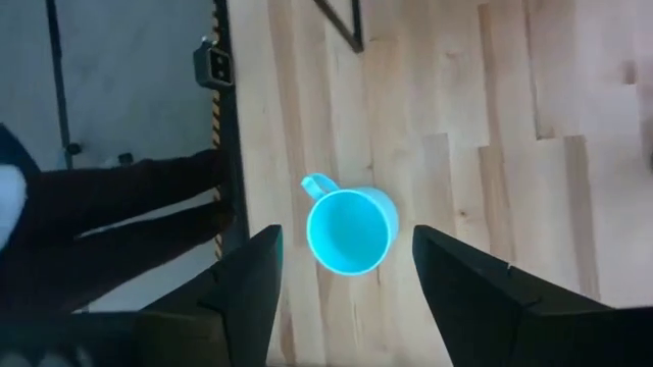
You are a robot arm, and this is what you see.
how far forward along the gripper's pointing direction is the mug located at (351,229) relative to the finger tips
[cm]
27.0 cm
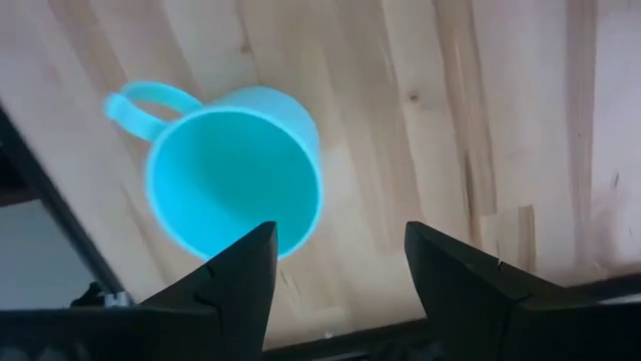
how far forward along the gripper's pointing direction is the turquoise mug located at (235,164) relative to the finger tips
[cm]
12.9 cm
